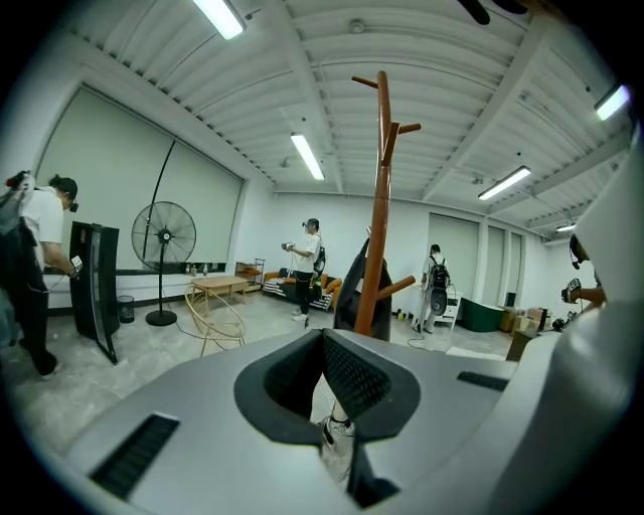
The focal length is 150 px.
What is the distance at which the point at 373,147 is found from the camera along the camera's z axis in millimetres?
2525

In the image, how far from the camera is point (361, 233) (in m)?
4.42

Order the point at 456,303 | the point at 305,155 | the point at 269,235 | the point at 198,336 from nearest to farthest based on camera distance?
the point at 198,336
the point at 305,155
the point at 456,303
the point at 269,235

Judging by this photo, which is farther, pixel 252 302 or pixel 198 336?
pixel 252 302

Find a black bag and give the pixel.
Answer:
(352, 293)

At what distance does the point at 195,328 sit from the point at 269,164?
13.815 ft

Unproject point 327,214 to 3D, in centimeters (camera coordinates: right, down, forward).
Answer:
(14.9, -134.7, 471.0)

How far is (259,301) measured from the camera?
3646 millimetres

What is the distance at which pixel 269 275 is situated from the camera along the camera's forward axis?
4.62 meters

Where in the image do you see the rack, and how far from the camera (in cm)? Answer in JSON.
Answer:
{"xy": [378, 200], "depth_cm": 33.8}

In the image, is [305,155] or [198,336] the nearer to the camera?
[198,336]

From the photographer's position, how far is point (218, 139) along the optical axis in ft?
8.22

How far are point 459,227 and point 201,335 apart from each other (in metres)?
6.74

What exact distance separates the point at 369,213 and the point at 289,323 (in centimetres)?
370.9

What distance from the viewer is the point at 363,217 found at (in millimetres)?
4435

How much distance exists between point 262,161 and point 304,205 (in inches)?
75.06

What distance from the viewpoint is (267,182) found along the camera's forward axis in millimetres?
4638

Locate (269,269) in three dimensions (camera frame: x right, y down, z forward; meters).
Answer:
(-1.860, 0.416, 5.091)

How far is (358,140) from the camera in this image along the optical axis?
95.39 inches
